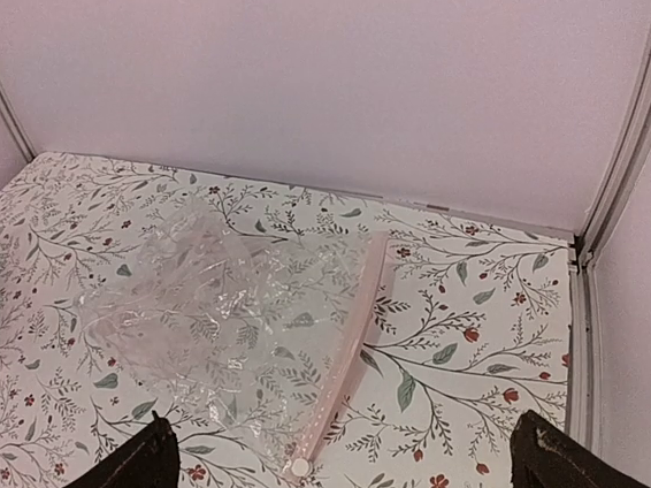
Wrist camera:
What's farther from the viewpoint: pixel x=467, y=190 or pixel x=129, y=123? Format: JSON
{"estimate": "pixel x=129, y=123"}

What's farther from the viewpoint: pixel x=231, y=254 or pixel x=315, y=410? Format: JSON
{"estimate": "pixel x=231, y=254"}

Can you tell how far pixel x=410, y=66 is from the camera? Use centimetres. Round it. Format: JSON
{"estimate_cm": 39}

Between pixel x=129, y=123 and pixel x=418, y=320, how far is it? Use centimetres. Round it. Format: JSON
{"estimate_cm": 57}

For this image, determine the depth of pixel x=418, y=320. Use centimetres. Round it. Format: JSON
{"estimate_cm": 38}

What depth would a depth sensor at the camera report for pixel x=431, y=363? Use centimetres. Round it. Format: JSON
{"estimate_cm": 35}

